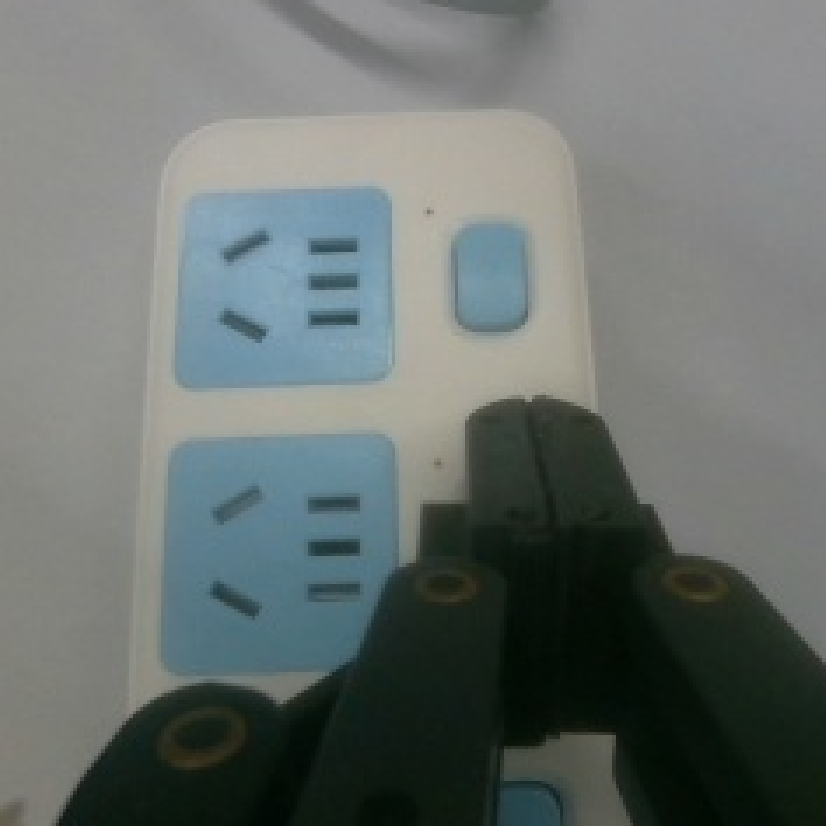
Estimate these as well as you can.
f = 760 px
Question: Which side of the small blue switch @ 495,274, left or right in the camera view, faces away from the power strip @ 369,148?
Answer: Right

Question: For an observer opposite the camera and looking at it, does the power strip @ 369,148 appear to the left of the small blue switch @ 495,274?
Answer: No

